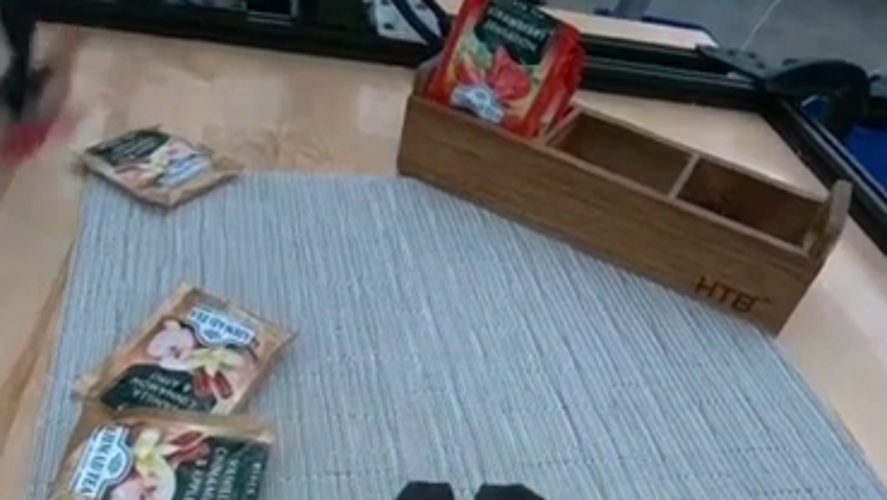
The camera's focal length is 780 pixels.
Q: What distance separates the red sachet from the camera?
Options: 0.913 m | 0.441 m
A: 0.441 m
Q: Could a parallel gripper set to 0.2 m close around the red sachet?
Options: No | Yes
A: Yes
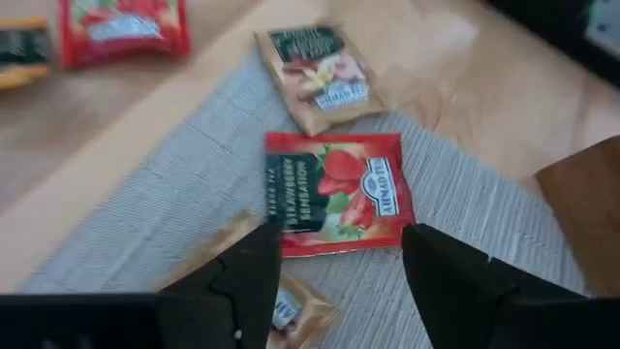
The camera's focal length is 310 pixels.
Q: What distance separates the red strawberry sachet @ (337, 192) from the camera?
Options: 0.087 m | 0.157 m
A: 0.157 m
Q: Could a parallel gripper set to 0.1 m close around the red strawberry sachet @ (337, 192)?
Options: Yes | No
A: Yes
